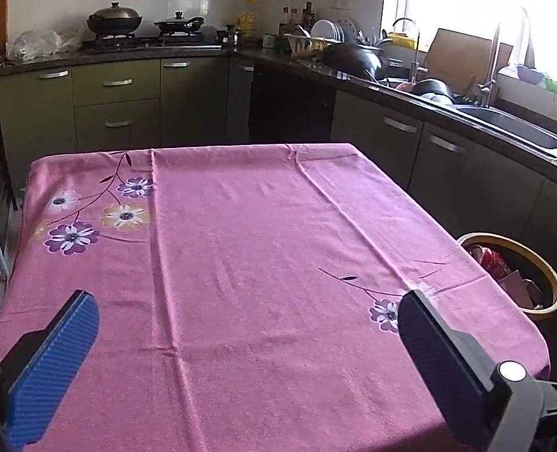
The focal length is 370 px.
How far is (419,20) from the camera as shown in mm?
1533

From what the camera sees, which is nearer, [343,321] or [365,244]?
[343,321]

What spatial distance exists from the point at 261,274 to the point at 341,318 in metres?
0.10

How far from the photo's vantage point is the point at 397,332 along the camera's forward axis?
355 mm

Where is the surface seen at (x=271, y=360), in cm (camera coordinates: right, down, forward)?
(-0.5, 12.1, 31.3)

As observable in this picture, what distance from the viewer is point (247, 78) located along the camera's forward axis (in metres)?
1.77

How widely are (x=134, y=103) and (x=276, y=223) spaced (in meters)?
1.56

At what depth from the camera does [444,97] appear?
115.7cm

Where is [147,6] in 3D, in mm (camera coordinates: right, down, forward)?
(-815, -1386, 1902)

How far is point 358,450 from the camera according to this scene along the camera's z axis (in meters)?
0.24

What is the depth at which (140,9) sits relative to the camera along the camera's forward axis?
1889 mm

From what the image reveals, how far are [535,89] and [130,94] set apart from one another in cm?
189.5

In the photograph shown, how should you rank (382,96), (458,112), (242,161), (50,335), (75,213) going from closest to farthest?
1. (50,335)
2. (75,213)
3. (242,161)
4. (458,112)
5. (382,96)

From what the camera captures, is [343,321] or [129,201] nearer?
[343,321]

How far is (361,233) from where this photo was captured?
0.51 m

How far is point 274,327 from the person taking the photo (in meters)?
0.35

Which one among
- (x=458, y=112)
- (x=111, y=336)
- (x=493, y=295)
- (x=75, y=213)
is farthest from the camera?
(x=458, y=112)

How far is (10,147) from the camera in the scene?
1.46 meters

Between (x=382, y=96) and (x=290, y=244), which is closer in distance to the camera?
(x=290, y=244)

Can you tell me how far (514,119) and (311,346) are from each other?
4.009ft

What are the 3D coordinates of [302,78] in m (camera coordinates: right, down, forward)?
(0.108, -0.606, 1.420)

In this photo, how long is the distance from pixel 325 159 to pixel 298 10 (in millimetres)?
1762

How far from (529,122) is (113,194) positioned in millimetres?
1414
